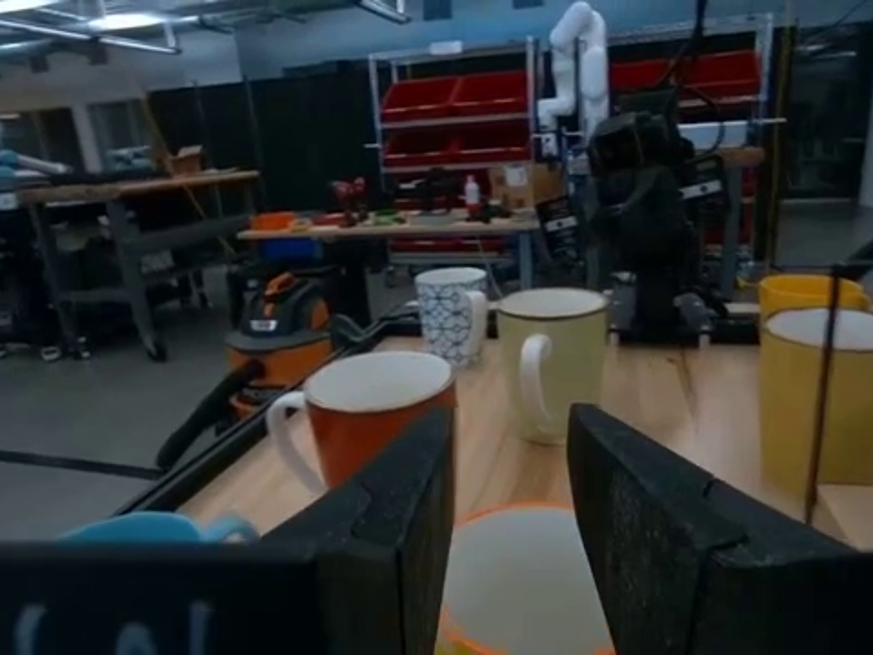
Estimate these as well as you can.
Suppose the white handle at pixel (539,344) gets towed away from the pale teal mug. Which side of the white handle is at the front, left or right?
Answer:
right
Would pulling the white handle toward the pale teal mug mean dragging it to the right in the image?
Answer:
no
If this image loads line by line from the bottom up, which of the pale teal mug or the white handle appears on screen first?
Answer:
the pale teal mug
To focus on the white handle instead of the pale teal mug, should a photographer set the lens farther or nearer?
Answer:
farther
